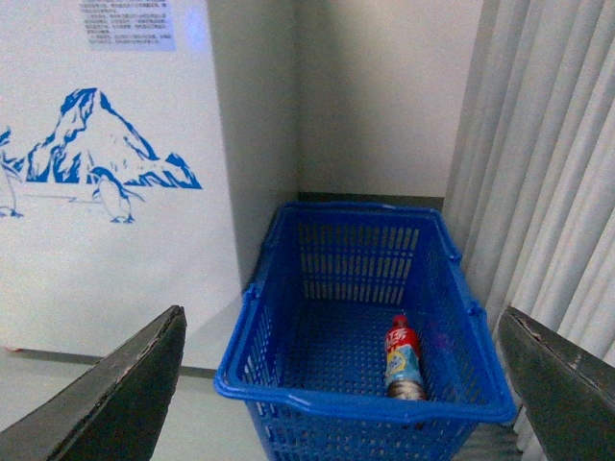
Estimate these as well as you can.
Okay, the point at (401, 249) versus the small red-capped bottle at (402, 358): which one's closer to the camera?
The small red-capped bottle at (402, 358).
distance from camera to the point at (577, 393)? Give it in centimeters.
7.4 cm.
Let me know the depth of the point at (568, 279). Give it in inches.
18.4 in.
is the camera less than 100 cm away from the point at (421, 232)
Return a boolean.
True
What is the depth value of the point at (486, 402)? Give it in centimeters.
43.9 cm.
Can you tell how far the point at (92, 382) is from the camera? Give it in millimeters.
71 mm.
